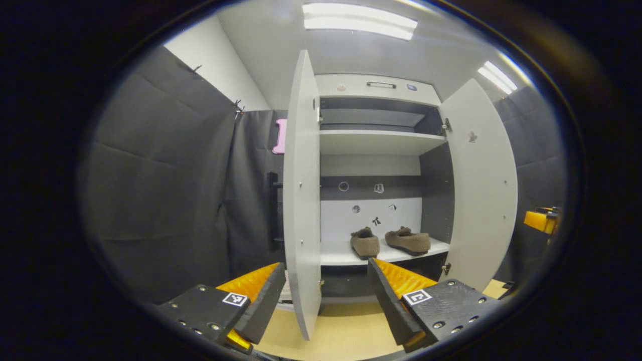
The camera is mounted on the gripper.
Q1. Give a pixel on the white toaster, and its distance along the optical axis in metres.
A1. This photo doesn't show any white toaster.

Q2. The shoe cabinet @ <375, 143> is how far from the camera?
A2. 0.60 m.

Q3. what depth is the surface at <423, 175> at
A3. 0.68 m or so.

